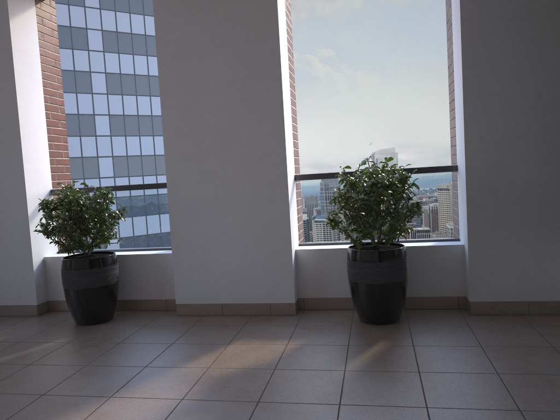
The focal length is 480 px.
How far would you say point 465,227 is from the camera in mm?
3586

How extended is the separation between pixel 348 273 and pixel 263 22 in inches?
78.5

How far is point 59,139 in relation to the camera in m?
4.68

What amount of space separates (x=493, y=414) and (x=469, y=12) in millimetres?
2640

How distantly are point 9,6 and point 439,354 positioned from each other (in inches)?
169

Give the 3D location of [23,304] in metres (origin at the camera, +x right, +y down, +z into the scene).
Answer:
(-2.27, 0.84, 4.29)

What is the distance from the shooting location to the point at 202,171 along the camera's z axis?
12.7 ft

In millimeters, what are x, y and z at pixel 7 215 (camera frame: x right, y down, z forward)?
(-2387, 50, 4246)

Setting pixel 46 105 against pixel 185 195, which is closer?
pixel 185 195

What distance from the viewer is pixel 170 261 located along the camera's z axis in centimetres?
415

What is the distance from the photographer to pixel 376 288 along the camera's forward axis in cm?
337

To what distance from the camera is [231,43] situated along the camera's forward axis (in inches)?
147

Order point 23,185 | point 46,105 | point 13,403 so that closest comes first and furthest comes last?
point 13,403 → point 23,185 → point 46,105

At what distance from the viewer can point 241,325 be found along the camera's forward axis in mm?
3643

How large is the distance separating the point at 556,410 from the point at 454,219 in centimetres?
192

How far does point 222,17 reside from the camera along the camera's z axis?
12.3 ft

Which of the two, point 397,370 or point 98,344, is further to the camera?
point 98,344

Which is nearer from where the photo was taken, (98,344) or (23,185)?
(98,344)

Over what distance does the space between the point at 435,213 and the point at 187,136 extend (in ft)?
6.81

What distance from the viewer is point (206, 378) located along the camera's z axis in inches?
107

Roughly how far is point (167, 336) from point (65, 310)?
4.73 ft

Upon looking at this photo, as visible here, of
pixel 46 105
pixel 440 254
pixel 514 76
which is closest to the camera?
pixel 514 76

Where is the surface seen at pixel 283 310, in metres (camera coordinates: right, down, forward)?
(0.02, 0.79, 3.84)
